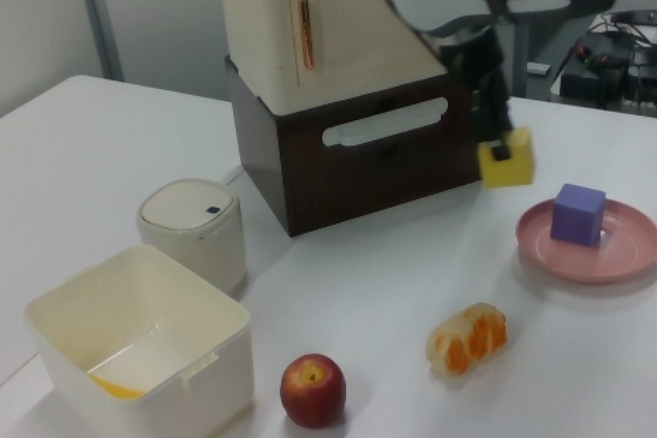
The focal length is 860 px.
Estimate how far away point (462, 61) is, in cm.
106.2
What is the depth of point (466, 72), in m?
1.069
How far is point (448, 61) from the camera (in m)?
1.077
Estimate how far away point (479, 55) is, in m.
1.055
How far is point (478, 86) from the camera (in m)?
1.075
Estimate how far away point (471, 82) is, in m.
1.074
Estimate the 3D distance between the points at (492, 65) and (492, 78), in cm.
4.9
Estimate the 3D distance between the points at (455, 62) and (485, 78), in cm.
4.6
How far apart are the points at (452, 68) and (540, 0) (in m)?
0.274
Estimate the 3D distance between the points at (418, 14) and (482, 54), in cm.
17.5
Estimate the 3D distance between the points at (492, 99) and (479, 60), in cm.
6.3
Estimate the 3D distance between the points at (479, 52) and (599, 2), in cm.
28.4
